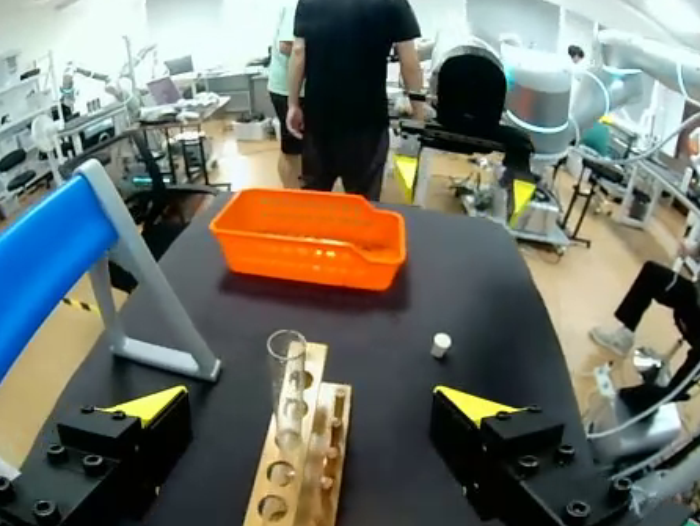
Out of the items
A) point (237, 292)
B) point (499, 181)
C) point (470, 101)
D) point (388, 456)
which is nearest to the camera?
point (470, 101)

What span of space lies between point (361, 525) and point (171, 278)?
0.461m

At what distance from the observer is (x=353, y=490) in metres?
0.274

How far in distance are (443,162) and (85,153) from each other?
3.221m

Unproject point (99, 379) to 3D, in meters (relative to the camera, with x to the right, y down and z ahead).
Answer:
(-0.323, 0.154, 0.326)

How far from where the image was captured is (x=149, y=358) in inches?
14.00

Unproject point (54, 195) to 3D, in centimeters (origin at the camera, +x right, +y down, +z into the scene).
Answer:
(-21.9, -5.4, 17.3)

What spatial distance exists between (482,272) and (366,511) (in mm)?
445

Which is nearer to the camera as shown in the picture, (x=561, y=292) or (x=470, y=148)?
(x=470, y=148)

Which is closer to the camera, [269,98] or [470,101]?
[470,101]

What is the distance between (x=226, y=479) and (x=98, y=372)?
23.6cm

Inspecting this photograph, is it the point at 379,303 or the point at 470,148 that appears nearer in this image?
the point at 470,148

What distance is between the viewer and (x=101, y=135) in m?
1.636

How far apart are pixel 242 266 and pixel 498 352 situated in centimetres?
41.1

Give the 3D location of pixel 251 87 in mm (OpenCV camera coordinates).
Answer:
(-1152, -2199, 3594)

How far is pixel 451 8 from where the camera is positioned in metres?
3.727

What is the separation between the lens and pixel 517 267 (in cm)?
59.7

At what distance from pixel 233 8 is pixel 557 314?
5.739 metres

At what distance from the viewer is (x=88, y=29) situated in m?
2.931

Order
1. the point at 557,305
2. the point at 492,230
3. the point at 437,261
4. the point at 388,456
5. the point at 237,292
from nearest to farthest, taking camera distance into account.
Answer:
the point at 388,456, the point at 237,292, the point at 437,261, the point at 492,230, the point at 557,305

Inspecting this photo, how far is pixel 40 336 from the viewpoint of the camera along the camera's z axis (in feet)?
3.769

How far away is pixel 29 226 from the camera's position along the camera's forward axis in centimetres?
14.9

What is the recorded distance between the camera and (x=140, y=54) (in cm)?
229.2
